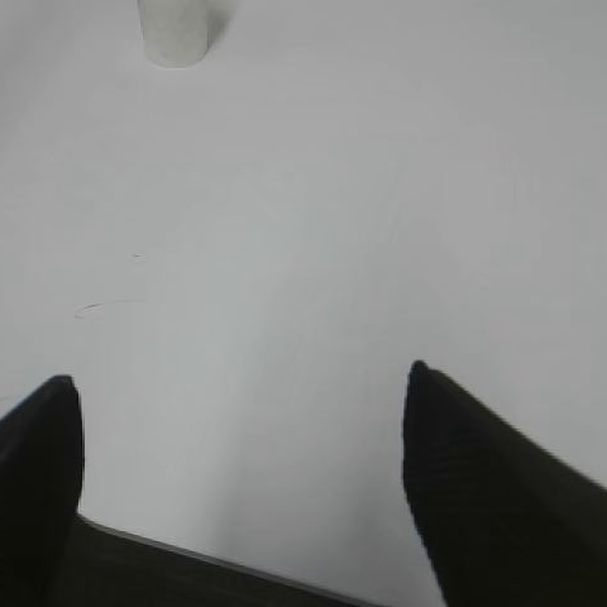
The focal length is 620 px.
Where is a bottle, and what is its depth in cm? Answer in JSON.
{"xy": [175, 24], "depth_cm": 48.9}
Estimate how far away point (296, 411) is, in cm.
35.3
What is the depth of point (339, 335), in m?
0.38
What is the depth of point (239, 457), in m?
0.34
